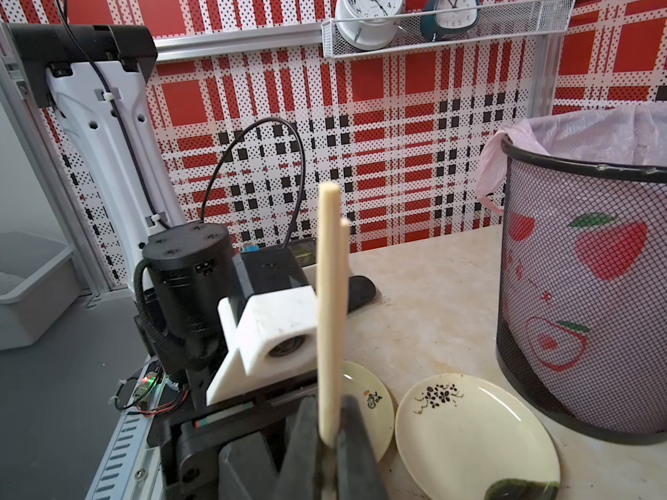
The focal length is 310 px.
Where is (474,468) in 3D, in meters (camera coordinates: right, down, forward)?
(0.141, 0.204, 0.320)

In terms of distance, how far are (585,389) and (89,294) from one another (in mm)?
863

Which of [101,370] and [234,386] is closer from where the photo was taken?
[234,386]

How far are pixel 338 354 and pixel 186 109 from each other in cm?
65.6

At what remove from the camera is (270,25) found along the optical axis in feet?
1.888

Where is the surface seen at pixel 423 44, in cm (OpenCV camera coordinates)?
(16.0, -34.2, 56.2)

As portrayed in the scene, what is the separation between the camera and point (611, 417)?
0.327 meters

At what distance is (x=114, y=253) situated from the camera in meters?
0.671

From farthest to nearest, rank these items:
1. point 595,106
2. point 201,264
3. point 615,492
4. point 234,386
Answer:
point 595,106, point 615,492, point 201,264, point 234,386

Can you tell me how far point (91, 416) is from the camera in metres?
0.410

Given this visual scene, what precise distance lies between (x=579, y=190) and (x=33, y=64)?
1.432ft

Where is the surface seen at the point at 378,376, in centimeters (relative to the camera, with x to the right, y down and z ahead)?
(6.1, 16.0, 43.0)

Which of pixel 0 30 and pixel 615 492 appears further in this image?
pixel 0 30

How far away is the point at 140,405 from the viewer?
0.408 m

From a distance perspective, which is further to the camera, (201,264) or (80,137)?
(80,137)

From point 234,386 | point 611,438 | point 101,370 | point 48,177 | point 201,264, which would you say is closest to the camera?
point 234,386

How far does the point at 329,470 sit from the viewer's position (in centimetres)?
7.7

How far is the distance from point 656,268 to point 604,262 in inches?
1.20

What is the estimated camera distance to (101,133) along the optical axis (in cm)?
25.0

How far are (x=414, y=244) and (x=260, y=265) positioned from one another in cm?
64.3

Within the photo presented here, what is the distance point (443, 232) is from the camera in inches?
33.08

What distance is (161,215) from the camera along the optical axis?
0.277m

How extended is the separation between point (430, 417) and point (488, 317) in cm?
21.3
